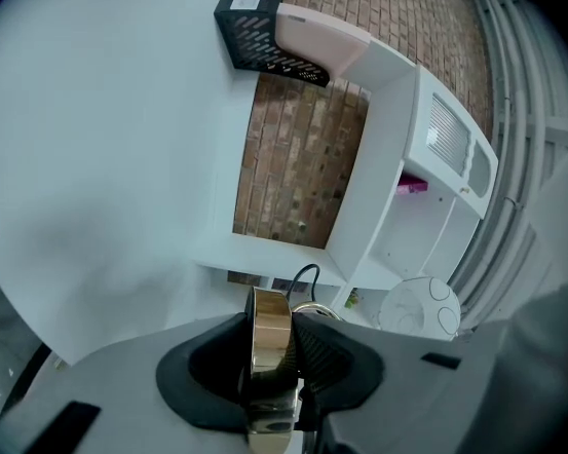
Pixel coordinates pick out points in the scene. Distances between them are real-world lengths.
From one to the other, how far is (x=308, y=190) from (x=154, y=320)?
69.0 centimetres

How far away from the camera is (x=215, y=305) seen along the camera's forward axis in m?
0.563

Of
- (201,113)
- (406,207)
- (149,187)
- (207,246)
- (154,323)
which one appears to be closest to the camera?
(149,187)

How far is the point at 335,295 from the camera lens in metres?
0.508

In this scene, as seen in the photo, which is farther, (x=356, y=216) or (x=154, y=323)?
(x=356, y=216)

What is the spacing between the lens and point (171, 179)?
0.247 meters

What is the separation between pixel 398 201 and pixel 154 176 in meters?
0.878

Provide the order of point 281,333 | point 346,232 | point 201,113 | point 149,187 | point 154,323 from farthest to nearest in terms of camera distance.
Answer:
point 346,232, point 201,113, point 154,323, point 149,187, point 281,333

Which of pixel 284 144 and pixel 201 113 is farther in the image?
pixel 284 144

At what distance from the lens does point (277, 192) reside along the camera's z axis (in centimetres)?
67.2

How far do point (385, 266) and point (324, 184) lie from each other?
47.2 cm

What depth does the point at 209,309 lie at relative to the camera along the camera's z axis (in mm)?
537

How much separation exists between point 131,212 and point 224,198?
40.6 centimetres

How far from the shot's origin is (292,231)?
748 mm

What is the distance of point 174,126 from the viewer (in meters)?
0.217

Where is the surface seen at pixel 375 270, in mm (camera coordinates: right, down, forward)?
(384, 177, 589)

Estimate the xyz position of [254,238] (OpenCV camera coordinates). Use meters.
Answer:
(-0.123, 0.049, 0.627)

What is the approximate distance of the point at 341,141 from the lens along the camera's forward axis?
0.610 metres

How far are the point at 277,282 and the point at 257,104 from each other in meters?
0.825

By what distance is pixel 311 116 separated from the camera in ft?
1.850

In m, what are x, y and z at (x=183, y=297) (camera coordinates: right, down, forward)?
(-0.285, 0.200, 0.361)

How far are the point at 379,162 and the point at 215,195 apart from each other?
567 mm

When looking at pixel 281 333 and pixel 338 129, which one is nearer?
pixel 281 333
